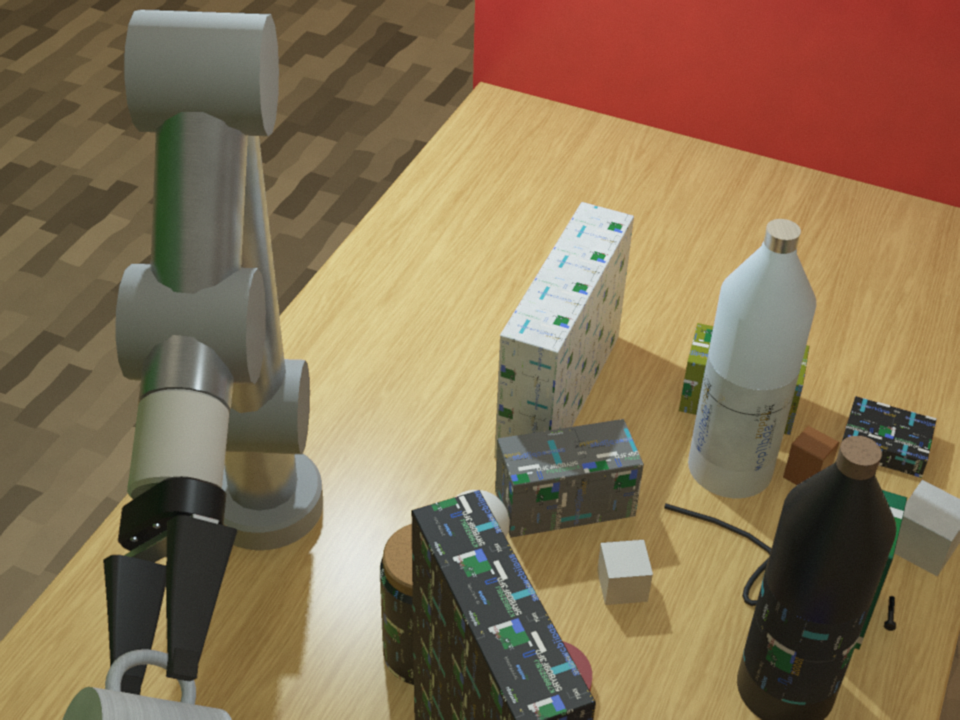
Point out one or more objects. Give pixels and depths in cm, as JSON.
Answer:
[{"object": "bottle", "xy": [752, 367], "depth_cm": 125.7}]

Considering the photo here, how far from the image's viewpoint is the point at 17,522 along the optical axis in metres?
2.345

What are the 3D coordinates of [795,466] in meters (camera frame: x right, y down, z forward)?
(0.321, 0.108, 1.380)

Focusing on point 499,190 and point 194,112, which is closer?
point 194,112

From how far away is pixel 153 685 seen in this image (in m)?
1.203

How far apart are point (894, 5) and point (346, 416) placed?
2.685 feet

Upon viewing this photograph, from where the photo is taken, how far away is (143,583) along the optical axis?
38.00 inches

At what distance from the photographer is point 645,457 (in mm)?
1419

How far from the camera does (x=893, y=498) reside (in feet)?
3.960

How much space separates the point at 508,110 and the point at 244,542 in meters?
0.831

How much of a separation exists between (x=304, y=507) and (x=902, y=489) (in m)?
0.610

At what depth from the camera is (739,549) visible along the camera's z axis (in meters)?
1.332

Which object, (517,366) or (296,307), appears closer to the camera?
(517,366)

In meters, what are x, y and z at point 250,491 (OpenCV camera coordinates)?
(-0.218, 0.125, 1.290)

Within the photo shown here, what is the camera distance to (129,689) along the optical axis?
92.7cm

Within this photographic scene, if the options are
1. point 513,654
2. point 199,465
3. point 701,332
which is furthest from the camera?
point 701,332

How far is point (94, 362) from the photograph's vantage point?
2.640 metres

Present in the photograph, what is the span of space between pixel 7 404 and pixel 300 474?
1.403m
